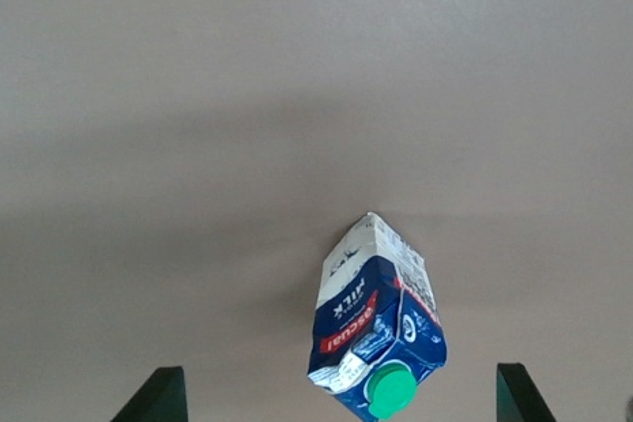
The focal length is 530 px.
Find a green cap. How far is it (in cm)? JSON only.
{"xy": [392, 384], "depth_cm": 33.4}
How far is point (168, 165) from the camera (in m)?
0.495
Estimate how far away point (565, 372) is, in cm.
57.7
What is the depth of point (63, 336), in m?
0.532
